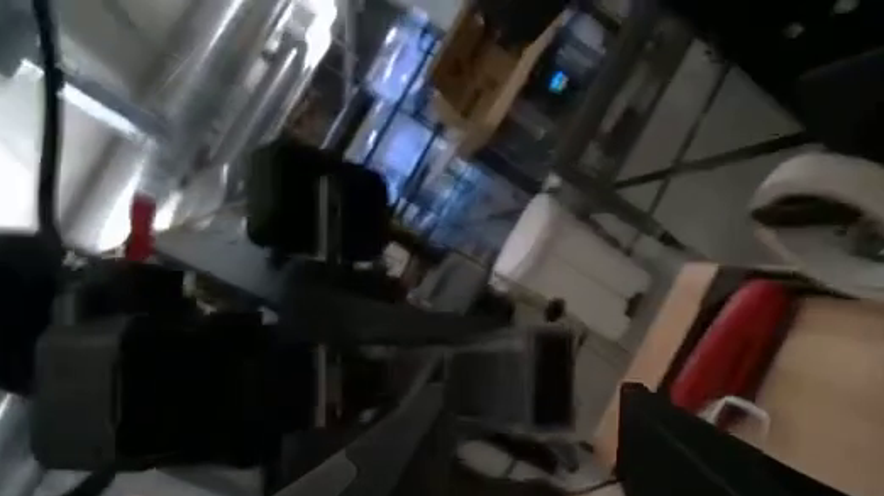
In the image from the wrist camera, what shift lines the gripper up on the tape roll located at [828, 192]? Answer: 161 millimeters right, 14 millimeters up
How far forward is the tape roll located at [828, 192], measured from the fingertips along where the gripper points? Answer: 178 millimeters
